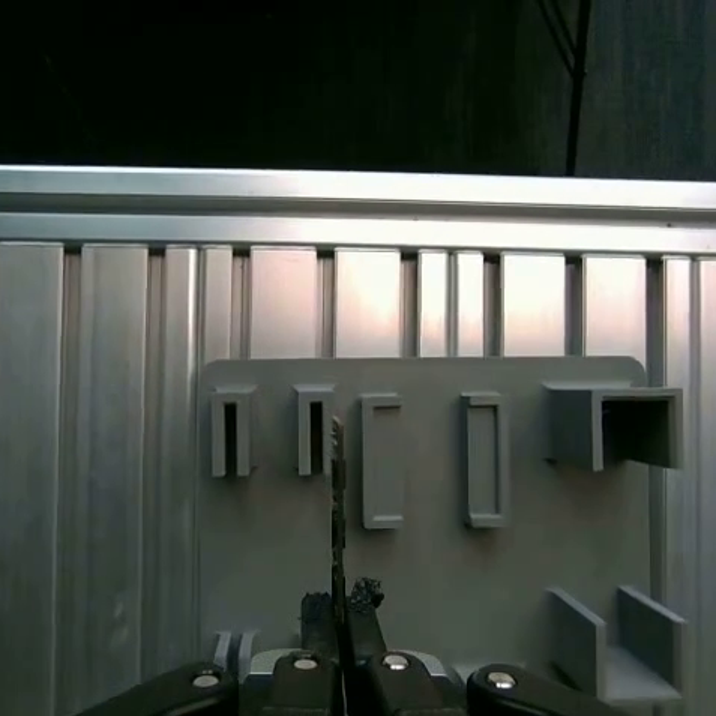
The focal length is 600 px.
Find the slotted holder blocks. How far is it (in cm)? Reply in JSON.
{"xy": [382, 460], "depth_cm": 26.5}
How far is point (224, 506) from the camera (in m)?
0.27
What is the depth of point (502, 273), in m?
0.28
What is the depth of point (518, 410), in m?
0.28
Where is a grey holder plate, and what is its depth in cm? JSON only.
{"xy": [434, 571], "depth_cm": 27.2}
